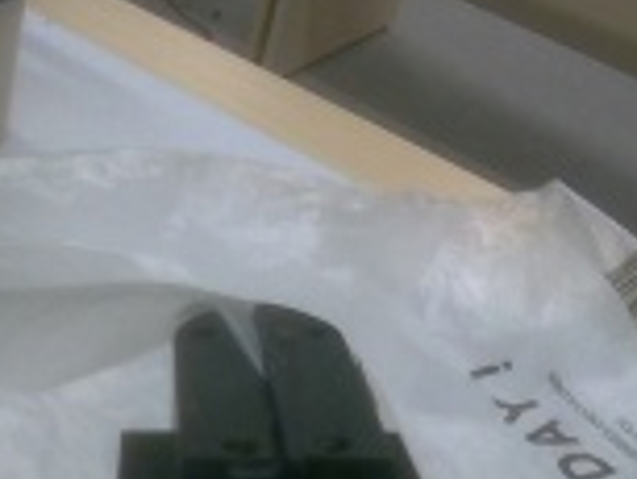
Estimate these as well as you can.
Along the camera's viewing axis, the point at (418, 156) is 53 cm out.
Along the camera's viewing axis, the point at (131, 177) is 29 cm out.
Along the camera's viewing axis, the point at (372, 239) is 33 cm out.
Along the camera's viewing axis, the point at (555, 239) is 35 cm out.
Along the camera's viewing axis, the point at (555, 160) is 205 cm out.
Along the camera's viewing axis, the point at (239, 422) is 9 cm out.
